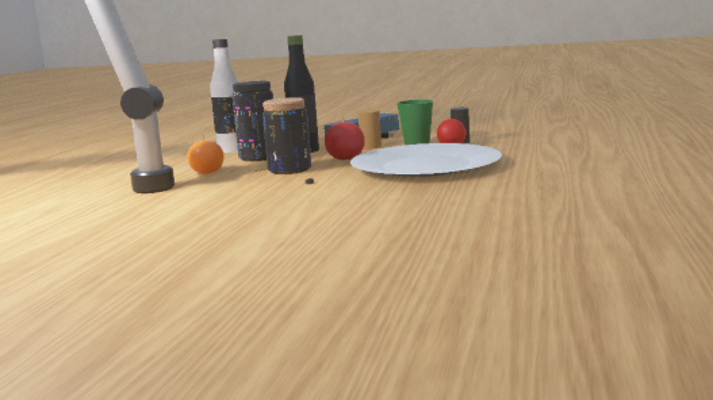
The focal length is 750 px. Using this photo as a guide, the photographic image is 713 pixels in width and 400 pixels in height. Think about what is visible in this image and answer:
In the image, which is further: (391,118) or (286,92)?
(391,118)

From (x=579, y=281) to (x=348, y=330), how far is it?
23.8 centimetres

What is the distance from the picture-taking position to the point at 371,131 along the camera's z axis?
58.36 inches

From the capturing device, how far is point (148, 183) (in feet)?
4.051

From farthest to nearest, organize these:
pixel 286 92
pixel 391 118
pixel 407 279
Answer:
pixel 391 118, pixel 286 92, pixel 407 279

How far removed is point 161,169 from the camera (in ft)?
4.105

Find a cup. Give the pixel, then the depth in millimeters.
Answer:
(416, 120), 1470 millimeters

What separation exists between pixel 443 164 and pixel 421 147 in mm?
123

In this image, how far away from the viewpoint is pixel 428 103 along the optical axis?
4.811ft

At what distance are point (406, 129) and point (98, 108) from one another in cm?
145.0

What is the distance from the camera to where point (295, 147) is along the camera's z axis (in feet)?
4.261

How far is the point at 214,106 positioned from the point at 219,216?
0.539 meters

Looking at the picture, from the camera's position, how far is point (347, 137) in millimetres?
1363

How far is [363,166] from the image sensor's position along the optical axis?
1265 millimetres

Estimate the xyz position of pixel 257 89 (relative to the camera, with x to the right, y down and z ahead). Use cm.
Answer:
(-18.6, -20.8, 141.4)

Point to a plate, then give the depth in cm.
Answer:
(426, 158), 134.1 cm

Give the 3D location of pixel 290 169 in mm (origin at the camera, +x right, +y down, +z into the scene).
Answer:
(-115, -53, 1305)

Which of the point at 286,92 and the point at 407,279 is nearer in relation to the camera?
the point at 407,279

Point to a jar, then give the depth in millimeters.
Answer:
[286, 135], 1290 millimeters

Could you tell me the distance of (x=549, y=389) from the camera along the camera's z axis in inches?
21.07
